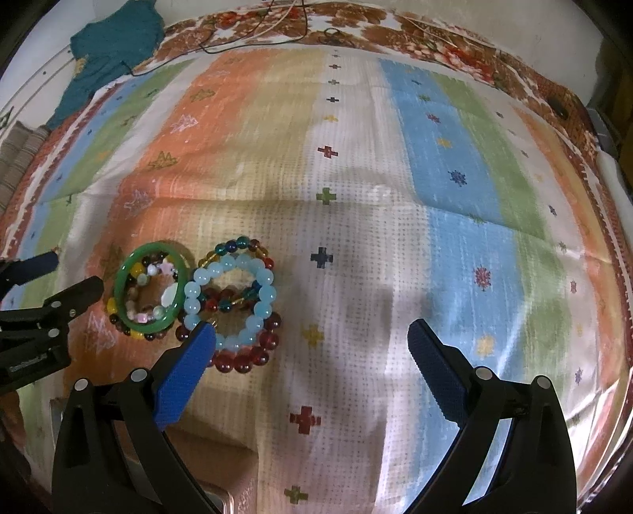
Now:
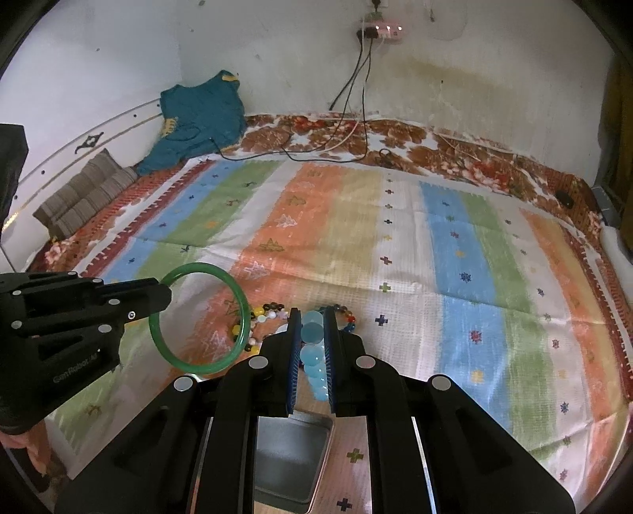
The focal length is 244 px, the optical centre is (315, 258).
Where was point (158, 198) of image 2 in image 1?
[62, 148]
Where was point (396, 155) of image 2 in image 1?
[347, 34]
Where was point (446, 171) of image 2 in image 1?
[414, 51]
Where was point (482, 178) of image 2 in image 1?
[461, 65]
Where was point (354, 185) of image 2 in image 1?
[285, 64]
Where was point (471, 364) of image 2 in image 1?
[477, 327]
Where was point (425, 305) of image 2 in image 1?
[400, 224]
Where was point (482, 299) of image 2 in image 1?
[486, 215]
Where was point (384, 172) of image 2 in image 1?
[329, 49]
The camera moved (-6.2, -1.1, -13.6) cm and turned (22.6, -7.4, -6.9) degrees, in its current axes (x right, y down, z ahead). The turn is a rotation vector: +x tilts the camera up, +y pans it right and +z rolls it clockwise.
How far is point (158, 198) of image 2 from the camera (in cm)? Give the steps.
Same point in image 1: (62, 148)
Lens distortion: too large to triangulate
Depth ≈ 54.9 cm
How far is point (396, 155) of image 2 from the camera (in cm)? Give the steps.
Same point in image 1: (347, 34)
Lens distortion: too large to triangulate
Depth ≈ 68.4 cm
